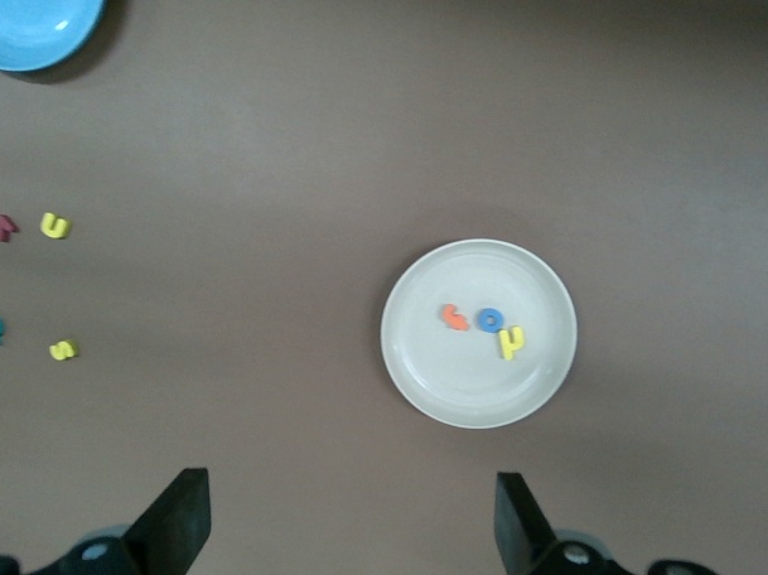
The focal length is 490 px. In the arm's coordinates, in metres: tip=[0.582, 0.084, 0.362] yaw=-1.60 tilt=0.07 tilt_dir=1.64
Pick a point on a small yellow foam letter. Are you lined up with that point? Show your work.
Small yellow foam letter: at (513, 343)
Spot straight below the gripper: (399, 319)
Error right in the picture ~ 0.119 m
Error up in the picture ~ -0.027 m
Picture right, in the arm's axes = (cos(yaw), sin(yaw)) = (cos(-1.60), sin(-1.60)) = (-0.029, -1.000)
Picture up, in the arm's axes = (-sin(yaw), cos(yaw)) = (1.000, -0.029)
Move = error right * picture right + error up * picture up = 0.119 * (-0.029, -1.000) + (-0.027) * (1.000, -0.029) = (-0.030, -0.118) m
New position = tip + move = (0.582, 0.084) + (-0.030, -0.118) = (0.552, -0.034) m
Distance to move = sqrt((-0.030)**2 + (-0.118)**2) = 0.122 m
Lined up (within 0.02 m)? 0.122 >= 0.02, so no
